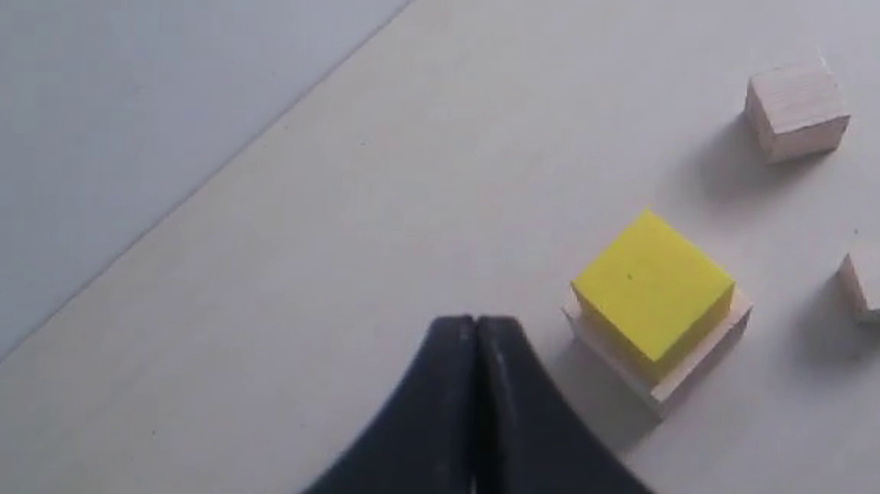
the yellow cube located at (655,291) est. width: 68 mm.
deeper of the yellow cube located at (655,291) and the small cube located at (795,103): The small cube.
